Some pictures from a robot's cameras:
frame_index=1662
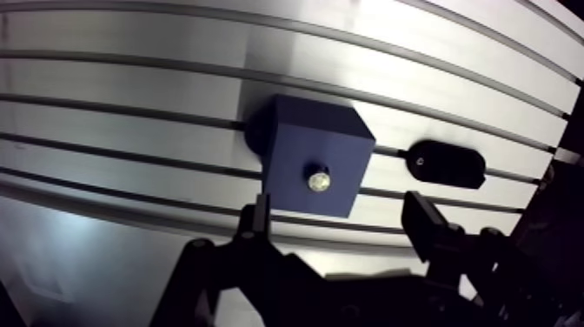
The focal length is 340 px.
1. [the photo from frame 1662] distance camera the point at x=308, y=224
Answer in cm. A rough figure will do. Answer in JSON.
{"estimate_cm": 37}
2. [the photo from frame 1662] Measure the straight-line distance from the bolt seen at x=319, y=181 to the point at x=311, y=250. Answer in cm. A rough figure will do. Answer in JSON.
{"estimate_cm": 15}
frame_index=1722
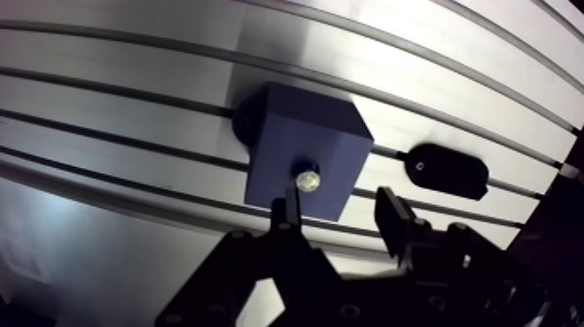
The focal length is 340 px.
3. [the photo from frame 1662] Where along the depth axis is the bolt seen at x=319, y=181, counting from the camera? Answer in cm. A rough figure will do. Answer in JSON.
{"estimate_cm": 25}
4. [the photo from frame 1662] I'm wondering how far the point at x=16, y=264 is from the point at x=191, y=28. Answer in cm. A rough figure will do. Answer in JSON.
{"estimate_cm": 44}
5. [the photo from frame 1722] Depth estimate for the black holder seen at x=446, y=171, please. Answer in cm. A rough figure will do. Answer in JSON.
{"estimate_cm": 29}
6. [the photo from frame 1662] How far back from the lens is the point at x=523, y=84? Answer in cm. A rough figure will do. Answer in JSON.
{"estimate_cm": 29}
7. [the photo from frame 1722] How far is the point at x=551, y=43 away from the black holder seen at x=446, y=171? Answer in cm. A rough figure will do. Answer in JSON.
{"estimate_cm": 18}
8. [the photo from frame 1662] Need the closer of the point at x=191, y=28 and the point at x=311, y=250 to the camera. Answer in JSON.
{"estimate": "point at x=191, y=28"}
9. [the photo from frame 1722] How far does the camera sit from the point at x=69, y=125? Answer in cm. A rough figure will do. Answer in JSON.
{"estimate_cm": 29}
